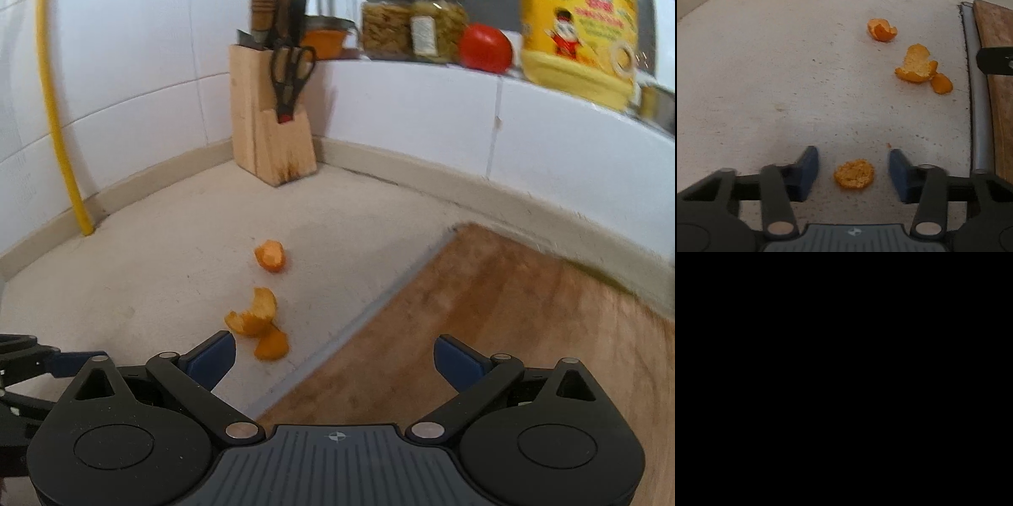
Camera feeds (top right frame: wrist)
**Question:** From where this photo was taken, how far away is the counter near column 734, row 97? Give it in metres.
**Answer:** ~0.210 metres

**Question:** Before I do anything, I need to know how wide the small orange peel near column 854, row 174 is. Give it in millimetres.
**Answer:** ~27 millimetres

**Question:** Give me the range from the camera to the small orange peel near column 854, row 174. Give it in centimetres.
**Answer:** ~15.6 centimetres

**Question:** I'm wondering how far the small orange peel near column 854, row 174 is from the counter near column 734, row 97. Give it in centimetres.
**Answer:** ~13.0 centimetres

